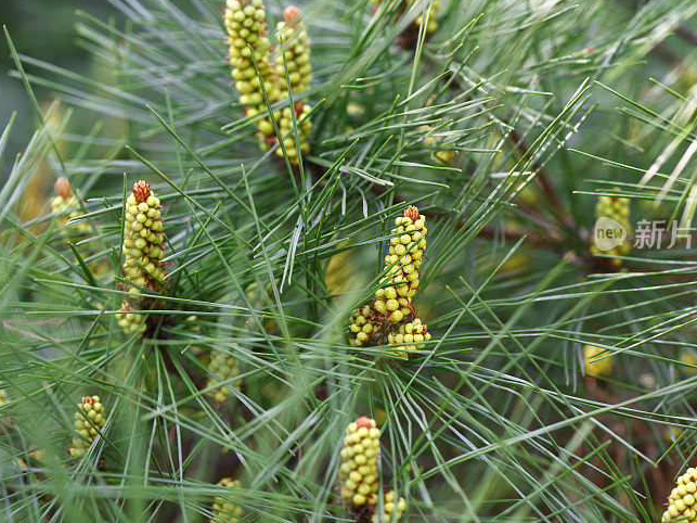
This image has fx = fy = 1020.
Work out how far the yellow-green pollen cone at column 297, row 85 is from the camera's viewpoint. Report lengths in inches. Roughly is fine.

14 in

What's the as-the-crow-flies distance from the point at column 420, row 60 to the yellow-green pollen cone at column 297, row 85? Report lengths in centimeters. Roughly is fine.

5 cm

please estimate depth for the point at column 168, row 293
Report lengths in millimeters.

324 mm

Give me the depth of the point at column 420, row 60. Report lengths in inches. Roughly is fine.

15 in

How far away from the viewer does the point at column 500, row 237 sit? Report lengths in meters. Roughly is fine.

0.40 m

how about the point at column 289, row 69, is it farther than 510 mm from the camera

nope

